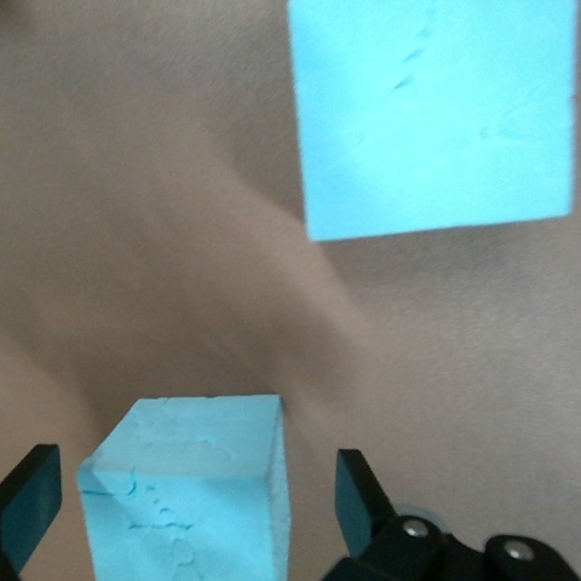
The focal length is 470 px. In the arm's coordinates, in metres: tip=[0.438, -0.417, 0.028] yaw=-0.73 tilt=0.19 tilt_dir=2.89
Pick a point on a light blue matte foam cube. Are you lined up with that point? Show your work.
Light blue matte foam cube: pixel (185, 496)
Where the gripper would land: (199, 473)
Error right in the image ≈ 0.002 m
Error up in the image ≈ 0.007 m, after correcting for the viewing angle (in raw pixels, the point is below the landing spot)
Image right, in the arm's axes = (cos(yaw), sin(yaw)) = (cos(-0.73), sin(-0.73)) = (0.745, -0.667)
Image up, in the arm's axes = (-sin(yaw), cos(yaw)) = (0.667, 0.745)
Move = error right × image right + error up × image up = 0.002 × (0.745, -0.667) + 0.007 × (0.667, 0.745) = (0.006, 0.004) m
Target = tip + move = (0.438, -0.417) + (0.006, 0.004) = (0.444, -0.413) m
Length of the move = √(0.006² + 0.004²) = 0.007 m
Lined up (within 0.02 m)? 0.007 < 0.02, so yes
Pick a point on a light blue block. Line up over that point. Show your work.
Light blue block: pixel (436, 109)
Where the gripper would land: (199, 473)
Error right in the image ≈ 0.066 m
Error up in the image ≈ 0.112 m
Image right, in the arm's axes = (cos(yaw), sin(yaw)) = (cos(-0.73), sin(-0.73)) = (0.745, -0.667)
Image up, in the arm's axes = (-sin(yaw), cos(yaw)) = (0.667, 0.745)
Move = error right × image right + error up × image up = 0.066 × (0.745, -0.667) + 0.112 × (0.667, 0.745) = (0.124, 0.039) m
Target = tip + move = (0.438, -0.417) + (0.124, 0.039) = (0.562, -0.378) m
Length of the move = √(0.124² + 0.039²) = 0.130 m
Lined up before the move (within 0.02 m)? 0.130 ≥ 0.02, so no
